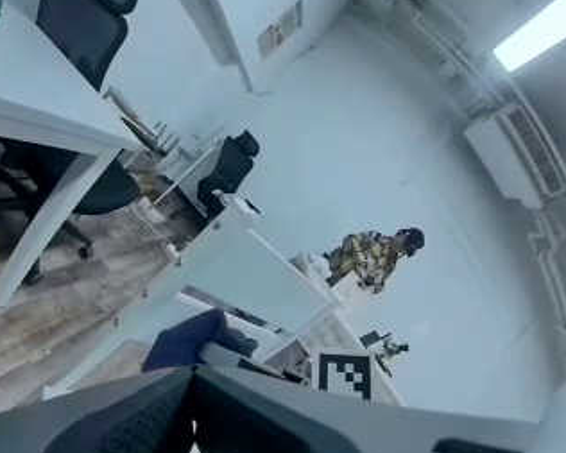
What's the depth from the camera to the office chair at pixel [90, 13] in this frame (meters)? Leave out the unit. 0.71
